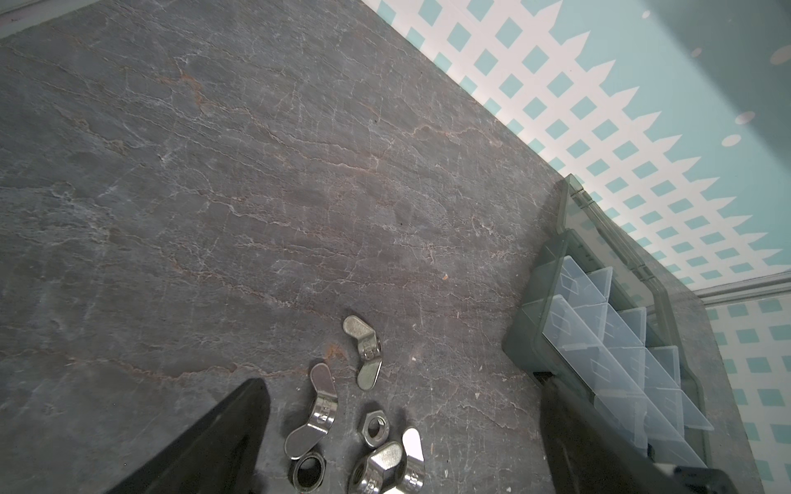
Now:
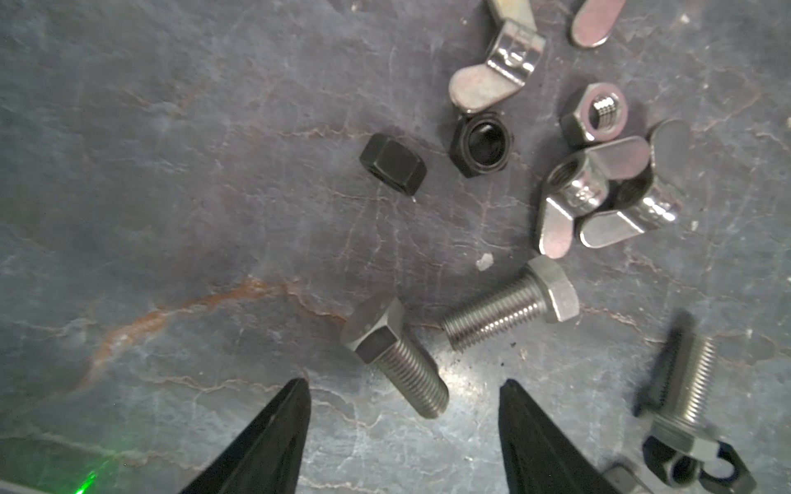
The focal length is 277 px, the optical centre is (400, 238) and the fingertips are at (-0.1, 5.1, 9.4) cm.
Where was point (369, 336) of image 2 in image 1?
out of view
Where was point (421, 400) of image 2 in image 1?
out of view
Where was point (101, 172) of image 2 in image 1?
out of view
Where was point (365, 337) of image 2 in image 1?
out of view
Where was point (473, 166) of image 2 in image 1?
[300, 489]
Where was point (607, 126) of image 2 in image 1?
[379, 436]
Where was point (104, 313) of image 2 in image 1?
out of view
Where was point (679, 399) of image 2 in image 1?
out of view
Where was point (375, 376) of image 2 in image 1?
out of view
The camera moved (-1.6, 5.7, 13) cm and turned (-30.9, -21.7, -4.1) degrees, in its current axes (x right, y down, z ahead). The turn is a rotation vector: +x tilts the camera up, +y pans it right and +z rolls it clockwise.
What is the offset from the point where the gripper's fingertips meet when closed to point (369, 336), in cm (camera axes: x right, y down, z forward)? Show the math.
Same point in image 1: out of view, so can't triangulate
Depth by eye: about 9.3 cm
Right of the camera: about -1.1 cm
Down from the camera: about 3.1 cm
From the fingertips = (right, down, depth) - fingertips = (-1.1, 3.1, 9.3) - (-0.1, 5.1, 9.4) = (-1.0, -2.0, -0.1) cm
Between the fingers? no
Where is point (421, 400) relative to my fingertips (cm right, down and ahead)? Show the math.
Same point in image 1: out of view, so can't triangulate
Depth by eye: about 10.7 cm
Right of the camera: about 0.8 cm
Down from the camera: about 5.9 cm
From the fingertips = (right, down, depth) - fingertips = (0.8, 5.9, 10.7) - (-0.1, 5.1, 9.4) = (0.9, 0.8, 1.3) cm
Between the fingers? maybe
